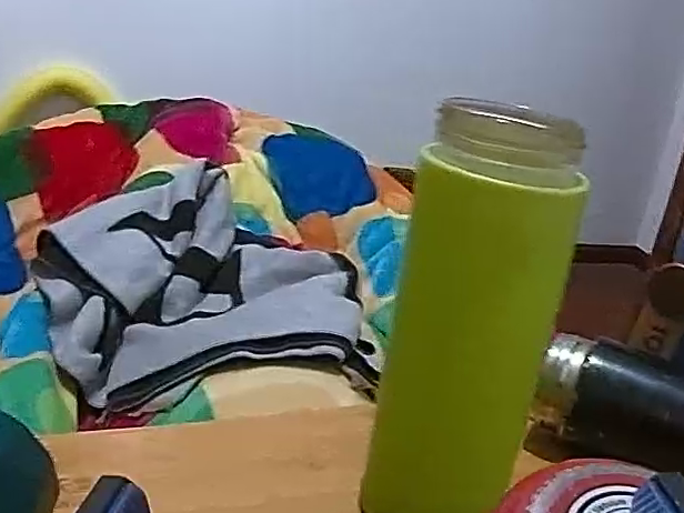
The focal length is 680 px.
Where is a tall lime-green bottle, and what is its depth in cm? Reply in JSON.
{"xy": [499, 182], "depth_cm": 21.8}
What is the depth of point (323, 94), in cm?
194.2
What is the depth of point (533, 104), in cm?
225.9
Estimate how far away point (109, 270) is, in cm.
63.6
